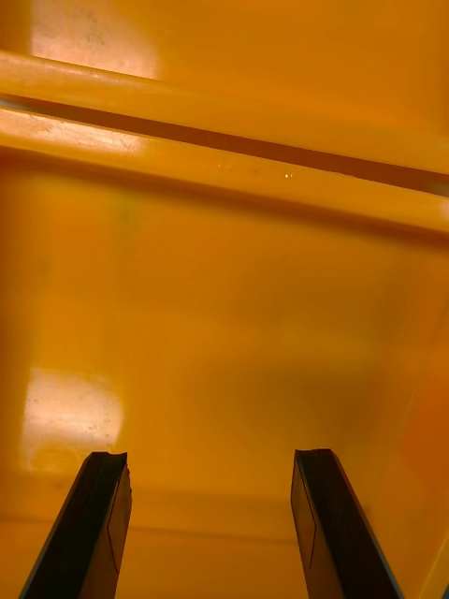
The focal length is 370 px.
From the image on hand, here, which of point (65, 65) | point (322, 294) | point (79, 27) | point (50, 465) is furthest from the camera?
point (50, 465)

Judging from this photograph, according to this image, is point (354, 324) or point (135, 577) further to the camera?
point (135, 577)

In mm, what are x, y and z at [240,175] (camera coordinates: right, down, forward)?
(11, -51, 164)

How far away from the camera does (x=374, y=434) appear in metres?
0.283

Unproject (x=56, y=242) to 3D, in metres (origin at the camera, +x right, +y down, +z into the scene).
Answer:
(-0.099, -0.030, 0.228)

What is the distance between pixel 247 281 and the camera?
0.793 feet

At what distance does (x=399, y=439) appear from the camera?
0.925ft

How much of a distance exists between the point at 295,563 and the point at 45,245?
12.89 inches

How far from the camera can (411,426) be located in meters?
0.272

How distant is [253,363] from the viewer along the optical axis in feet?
0.852

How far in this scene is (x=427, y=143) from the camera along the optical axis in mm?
158

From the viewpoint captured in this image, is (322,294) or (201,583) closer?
(322,294)

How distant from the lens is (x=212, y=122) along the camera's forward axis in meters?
0.152

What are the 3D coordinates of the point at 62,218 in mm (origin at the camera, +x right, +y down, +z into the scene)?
(-94, -44, 224)

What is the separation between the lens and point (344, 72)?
0.207m

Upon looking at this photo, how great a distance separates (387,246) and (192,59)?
0.540 feet

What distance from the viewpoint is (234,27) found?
19.8cm

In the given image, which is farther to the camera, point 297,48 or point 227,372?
point 227,372

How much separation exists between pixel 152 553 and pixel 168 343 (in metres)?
0.186

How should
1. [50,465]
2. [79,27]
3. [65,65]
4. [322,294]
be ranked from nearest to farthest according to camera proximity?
1. [65,65]
2. [79,27]
3. [322,294]
4. [50,465]

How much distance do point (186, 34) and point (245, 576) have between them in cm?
39.4

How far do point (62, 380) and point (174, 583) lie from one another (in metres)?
0.192

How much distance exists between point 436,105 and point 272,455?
0.859 feet
